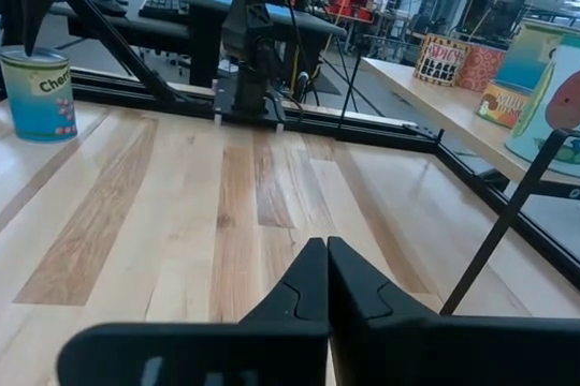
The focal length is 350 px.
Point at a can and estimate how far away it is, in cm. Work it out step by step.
Position in the image: (38, 82)
Endpoints: (33, 51), (43, 140)
Size in pixels = √((43 − 33)² + (140 − 51)²) = 90 px
Real size ≈ 10.1 cm
Depth = focal length × real size ÷ size in pixels = 350 × 10.1 ÷ 90 = 39.3 cm
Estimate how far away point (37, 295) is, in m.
0.25
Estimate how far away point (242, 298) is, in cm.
28.4
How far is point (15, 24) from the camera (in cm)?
48.9
